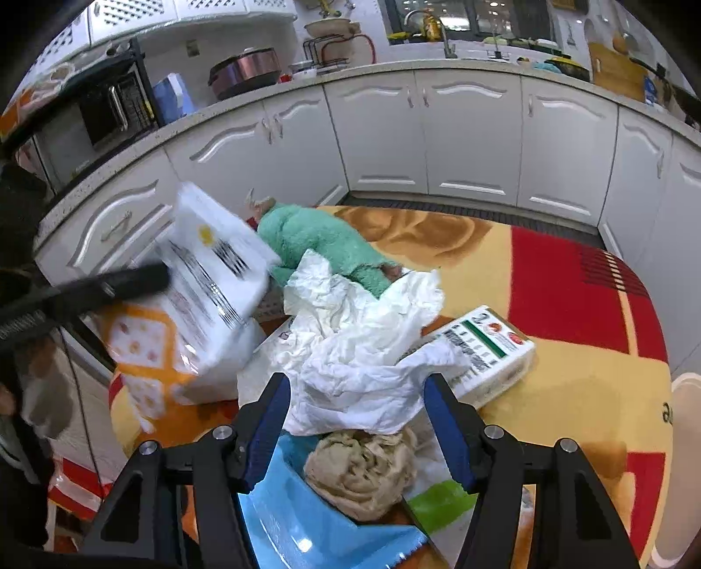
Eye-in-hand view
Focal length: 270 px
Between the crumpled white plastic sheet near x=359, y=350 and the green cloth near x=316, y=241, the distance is 7.5 cm.
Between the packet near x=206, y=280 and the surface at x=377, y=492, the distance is 13.4 cm.
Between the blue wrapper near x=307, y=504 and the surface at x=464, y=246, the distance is 25.3 cm.
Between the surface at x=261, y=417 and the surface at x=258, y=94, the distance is 105.1 cm.
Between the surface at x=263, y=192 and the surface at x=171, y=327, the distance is 92.3 cm.
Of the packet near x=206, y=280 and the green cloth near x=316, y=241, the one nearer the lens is the packet.
